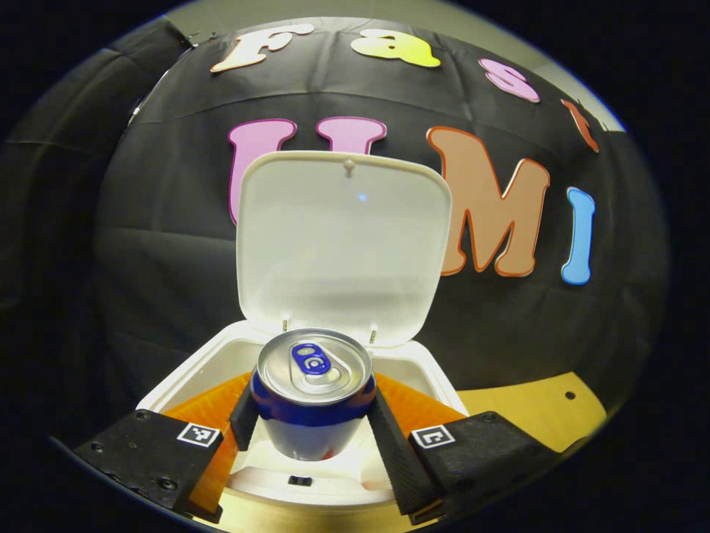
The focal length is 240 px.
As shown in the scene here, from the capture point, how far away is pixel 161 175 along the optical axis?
351 mm

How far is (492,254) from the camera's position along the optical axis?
15.89 inches

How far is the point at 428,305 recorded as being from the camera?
211mm

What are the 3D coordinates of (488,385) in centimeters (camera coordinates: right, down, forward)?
(37.6, 35.0, 47.6)

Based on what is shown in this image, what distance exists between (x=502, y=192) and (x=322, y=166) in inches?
15.09

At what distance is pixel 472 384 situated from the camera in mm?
473

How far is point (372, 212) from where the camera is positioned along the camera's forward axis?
18.0 cm

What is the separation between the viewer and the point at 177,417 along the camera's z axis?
6.0 centimetres

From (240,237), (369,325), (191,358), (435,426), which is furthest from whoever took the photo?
(369,325)

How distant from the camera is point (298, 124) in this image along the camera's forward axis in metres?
0.354

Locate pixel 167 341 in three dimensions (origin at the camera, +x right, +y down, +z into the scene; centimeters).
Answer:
(-46.3, 22.0, 42.0)

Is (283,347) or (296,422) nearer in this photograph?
(296,422)

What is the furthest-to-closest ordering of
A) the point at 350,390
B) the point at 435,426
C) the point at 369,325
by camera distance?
1. the point at 369,325
2. the point at 350,390
3. the point at 435,426

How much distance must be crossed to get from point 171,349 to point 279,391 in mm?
570

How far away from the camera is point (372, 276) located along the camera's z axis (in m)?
0.198

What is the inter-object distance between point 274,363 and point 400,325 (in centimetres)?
14.3

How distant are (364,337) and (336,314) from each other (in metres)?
0.041

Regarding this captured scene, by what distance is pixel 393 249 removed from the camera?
191 millimetres

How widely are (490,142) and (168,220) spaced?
27.72 inches

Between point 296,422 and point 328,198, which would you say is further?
point 328,198

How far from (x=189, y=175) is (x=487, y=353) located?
80.0 cm

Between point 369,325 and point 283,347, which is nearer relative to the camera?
point 283,347

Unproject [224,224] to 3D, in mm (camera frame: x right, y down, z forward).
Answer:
(-242, -91, 383)
